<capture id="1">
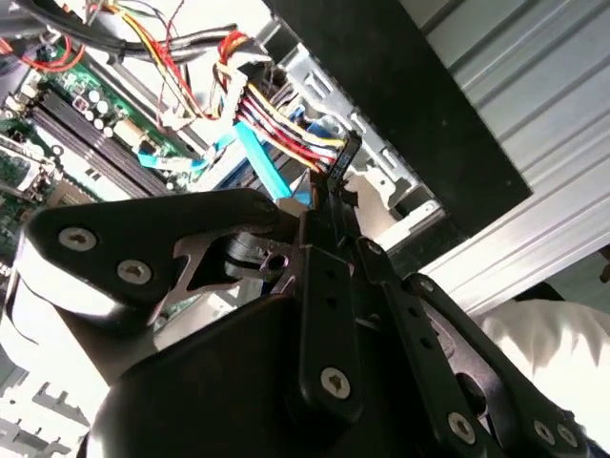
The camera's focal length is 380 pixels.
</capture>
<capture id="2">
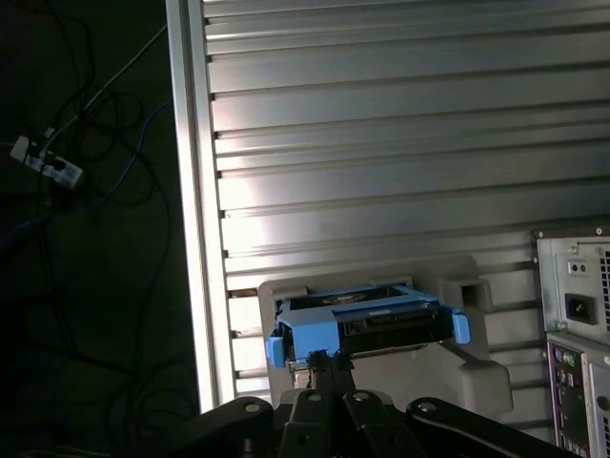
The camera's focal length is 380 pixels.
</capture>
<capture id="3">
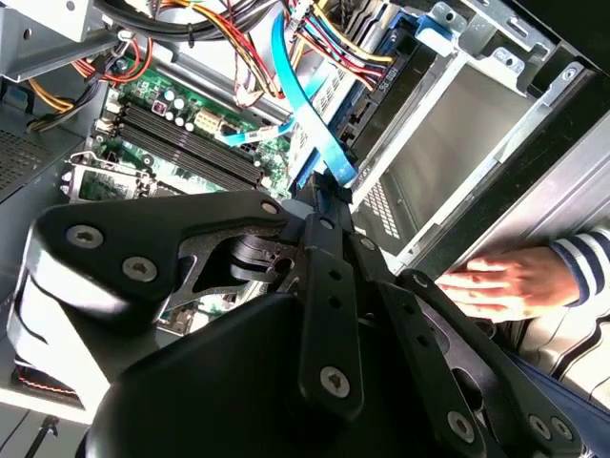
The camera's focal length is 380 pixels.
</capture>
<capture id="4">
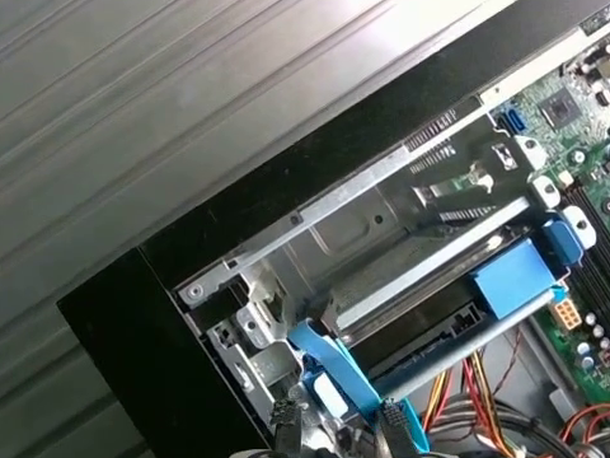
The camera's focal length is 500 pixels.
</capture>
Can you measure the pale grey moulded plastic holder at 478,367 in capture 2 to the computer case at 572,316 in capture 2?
17.8 centimetres.
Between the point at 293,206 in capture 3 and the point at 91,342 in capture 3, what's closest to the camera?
The point at 91,342 in capture 3.
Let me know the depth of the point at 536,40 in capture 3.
15.8 centimetres.
